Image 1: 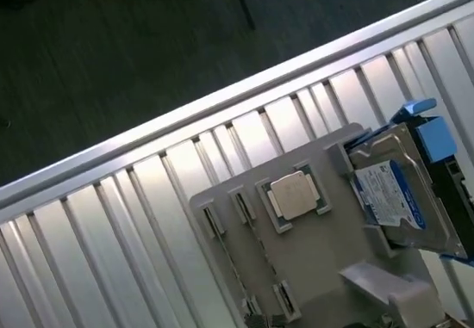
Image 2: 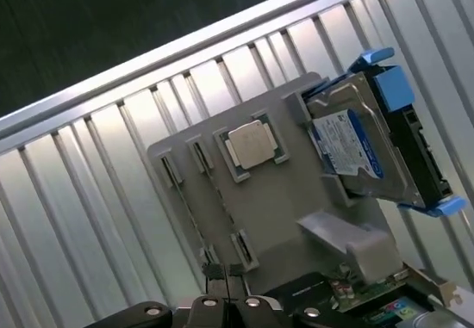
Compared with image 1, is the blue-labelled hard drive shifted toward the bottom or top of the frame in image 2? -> top
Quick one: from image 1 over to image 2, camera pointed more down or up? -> down
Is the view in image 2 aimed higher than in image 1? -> no
